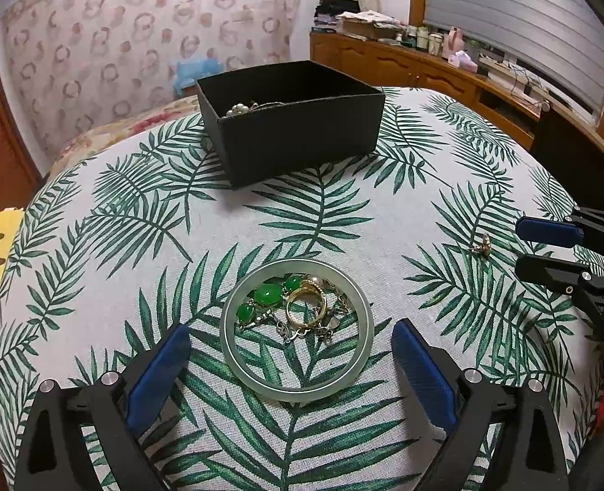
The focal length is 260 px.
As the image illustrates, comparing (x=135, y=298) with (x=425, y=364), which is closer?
(x=425, y=364)

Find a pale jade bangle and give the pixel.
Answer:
(297,327)

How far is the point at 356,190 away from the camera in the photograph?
0.178m

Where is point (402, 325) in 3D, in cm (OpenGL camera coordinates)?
(4.5, -3.5, -10.4)

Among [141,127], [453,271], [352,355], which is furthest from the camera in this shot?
[141,127]

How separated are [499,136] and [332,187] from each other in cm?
32.6

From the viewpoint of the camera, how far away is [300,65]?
230 mm

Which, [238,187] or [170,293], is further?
[238,187]

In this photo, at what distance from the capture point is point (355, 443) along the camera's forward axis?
0.083 metres

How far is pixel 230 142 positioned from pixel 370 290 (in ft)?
0.388

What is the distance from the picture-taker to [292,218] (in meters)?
0.160

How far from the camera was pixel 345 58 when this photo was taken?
4.929 ft

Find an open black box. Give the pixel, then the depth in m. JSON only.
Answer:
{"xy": [292, 122], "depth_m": 0.154}

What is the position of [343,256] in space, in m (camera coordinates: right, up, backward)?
(0.023, -0.006, -0.143)

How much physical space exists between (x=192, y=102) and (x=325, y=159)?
3.851 feet

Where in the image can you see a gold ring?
(307, 308)

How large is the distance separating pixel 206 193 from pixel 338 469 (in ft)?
0.604

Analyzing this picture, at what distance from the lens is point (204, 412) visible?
9.0cm

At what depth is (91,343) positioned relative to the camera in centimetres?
10.2

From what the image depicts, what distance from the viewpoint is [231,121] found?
0.135 metres
